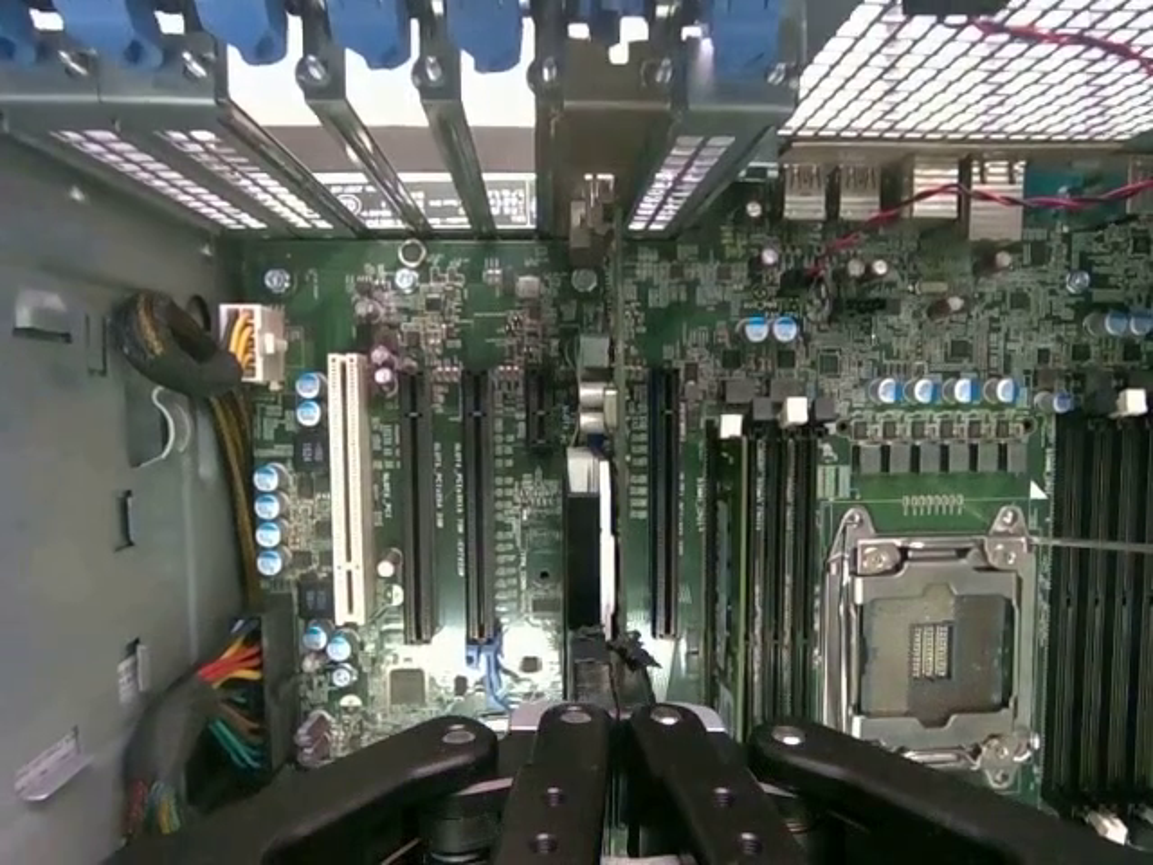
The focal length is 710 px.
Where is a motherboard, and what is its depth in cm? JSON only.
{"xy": [826, 440], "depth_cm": 24.1}
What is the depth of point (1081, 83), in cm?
16.2
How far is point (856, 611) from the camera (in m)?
0.242
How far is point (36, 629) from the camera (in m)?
0.145
